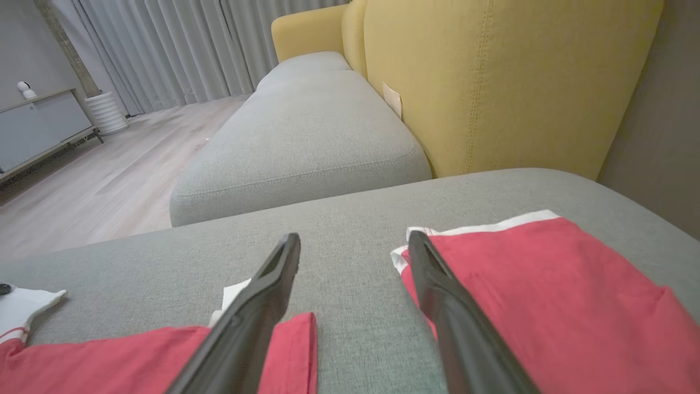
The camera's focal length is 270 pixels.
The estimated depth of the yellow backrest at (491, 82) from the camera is 0.398 metres.
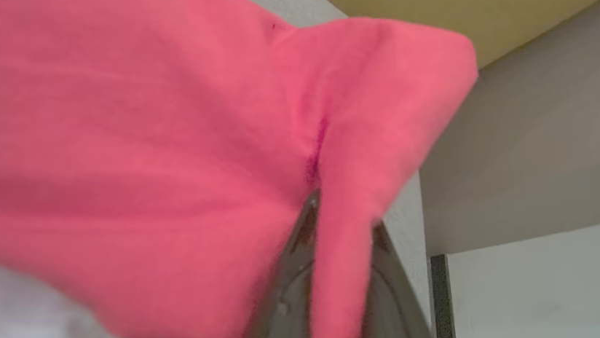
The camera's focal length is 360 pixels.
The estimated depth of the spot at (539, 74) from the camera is 0.414 metres.
